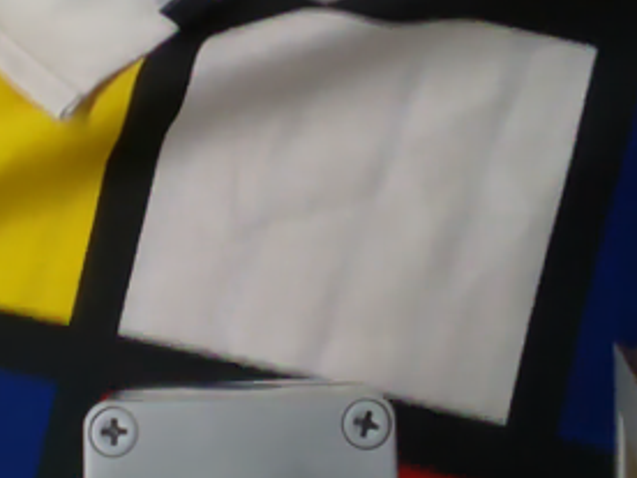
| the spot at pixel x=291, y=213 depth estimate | 434 millimeters |
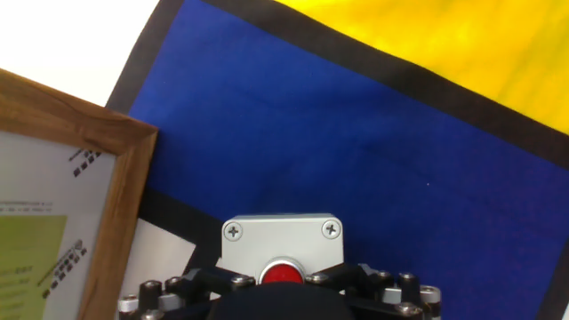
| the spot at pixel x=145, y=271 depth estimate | 325 millimeters |
